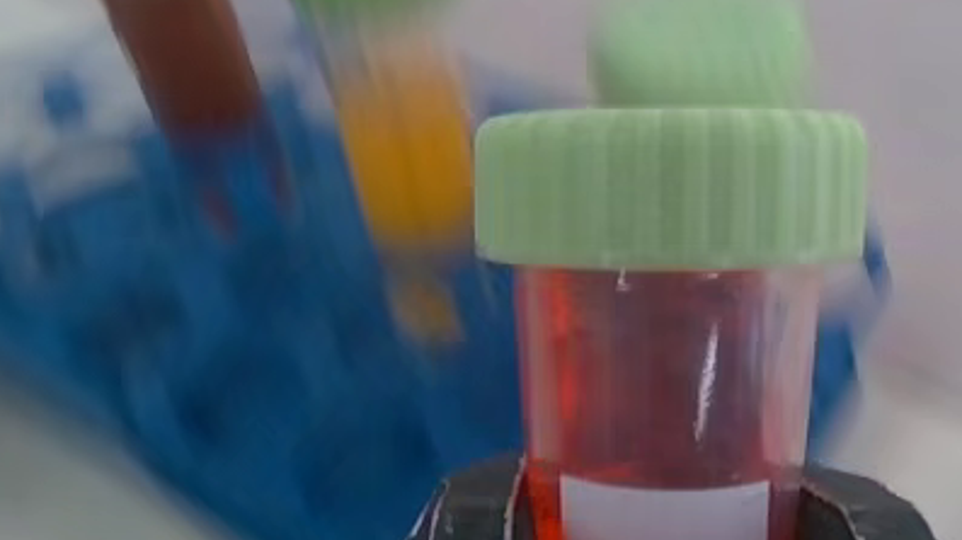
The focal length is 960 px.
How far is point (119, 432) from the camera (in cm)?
20.6
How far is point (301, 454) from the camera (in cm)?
19.7
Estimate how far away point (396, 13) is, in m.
0.178
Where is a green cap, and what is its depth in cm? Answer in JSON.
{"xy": [713, 187], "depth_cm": 7.2}
